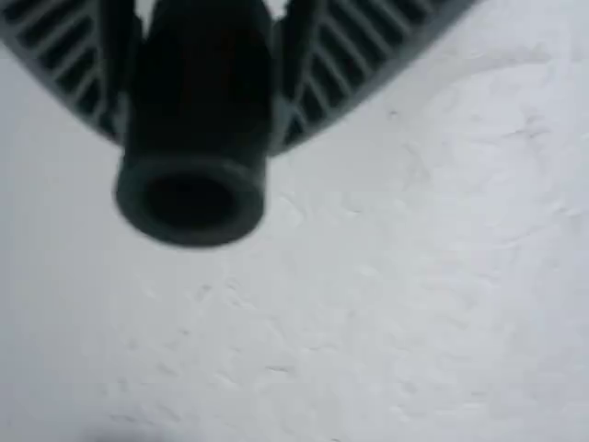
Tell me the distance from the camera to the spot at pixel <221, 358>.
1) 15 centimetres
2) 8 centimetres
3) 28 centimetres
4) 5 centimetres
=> 3
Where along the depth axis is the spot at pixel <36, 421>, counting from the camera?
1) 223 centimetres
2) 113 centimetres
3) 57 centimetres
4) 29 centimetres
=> 4
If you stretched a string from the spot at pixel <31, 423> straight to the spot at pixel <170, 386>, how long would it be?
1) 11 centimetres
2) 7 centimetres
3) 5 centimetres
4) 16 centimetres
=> 1
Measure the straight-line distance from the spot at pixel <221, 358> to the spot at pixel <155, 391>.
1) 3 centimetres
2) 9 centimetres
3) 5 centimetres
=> 3
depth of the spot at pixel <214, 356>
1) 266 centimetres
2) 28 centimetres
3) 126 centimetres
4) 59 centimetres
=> 2
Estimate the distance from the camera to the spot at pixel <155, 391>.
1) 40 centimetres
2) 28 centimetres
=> 2
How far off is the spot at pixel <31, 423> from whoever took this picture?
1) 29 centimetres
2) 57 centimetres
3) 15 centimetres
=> 1
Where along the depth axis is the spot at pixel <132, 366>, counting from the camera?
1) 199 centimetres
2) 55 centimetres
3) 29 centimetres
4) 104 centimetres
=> 3
